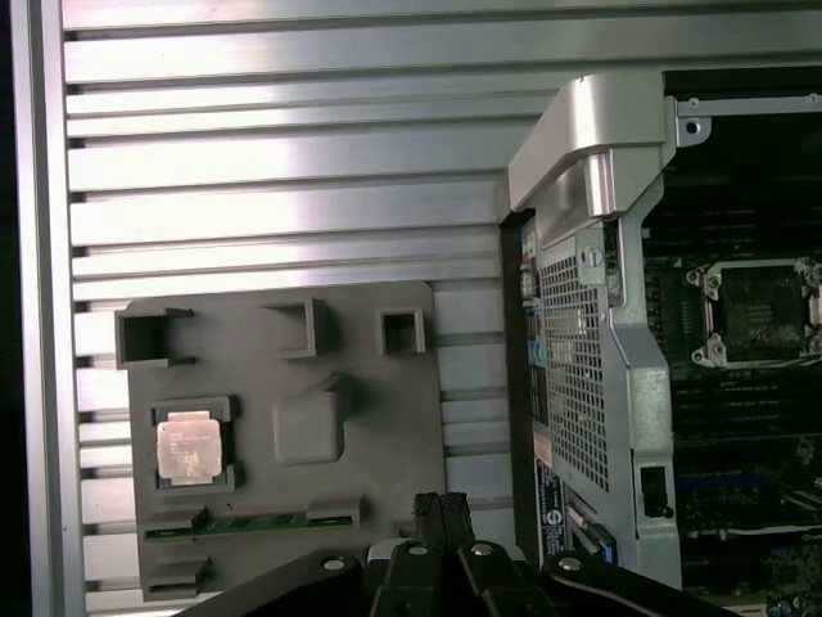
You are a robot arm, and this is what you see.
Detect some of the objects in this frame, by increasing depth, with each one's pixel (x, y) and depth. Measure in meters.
1. silver computer case: [590, 170]; 0.213 m
2. silver CPU processor: [189, 444]; 0.341 m

